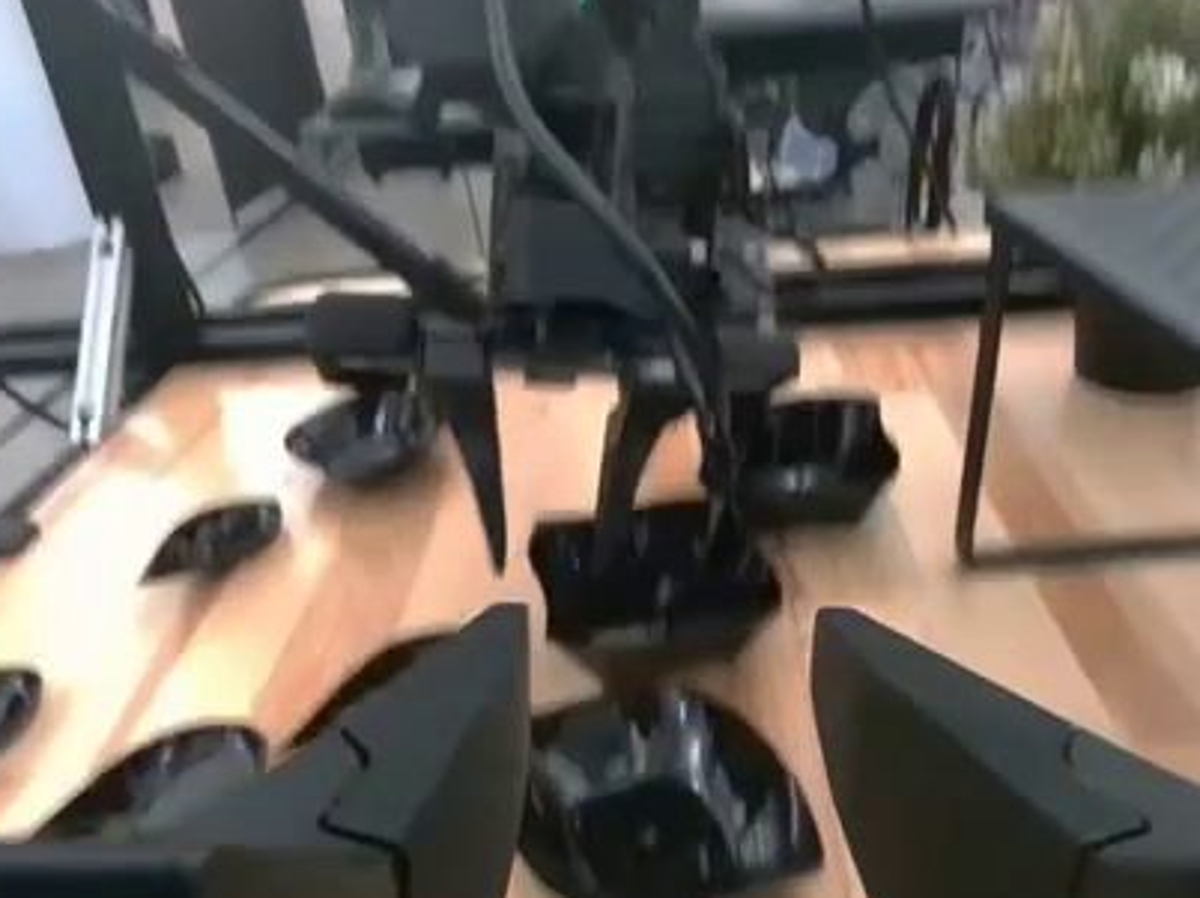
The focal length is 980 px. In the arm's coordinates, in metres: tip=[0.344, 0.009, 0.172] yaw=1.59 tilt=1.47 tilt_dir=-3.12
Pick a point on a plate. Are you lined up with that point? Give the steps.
Plate: pixel (655, 789)
Going straight down, the gripper lands: below the image
Gap right in the image ~ -0.001 m
Gap up in the image ~ 0.129 m
Image right, in the arm's axes = (cos(yaw), sin(yaw)) = (cos(1.59), sin(1.59)) = (-0.019, 1.000)
Image up, in the arm's axes = (-sin(yaw), cos(yaw)) = (-1.000, -0.019)
Move = gap right * image right + gap up * image up = -0.001 * (-0.019, 1.000) + 0.129 * (-1.000, -0.019) = (-0.129, -0.003) m
Goal = tip + move = (0.344, 0.009) + (-0.129, -0.003) = (0.215, 0.006) m
Distance to move = sqrt((-0.129)**2 + (-0.003)**2) = 0.129 m
Lined up (within 0.02 m)? 0.129 >= 0.02, so no
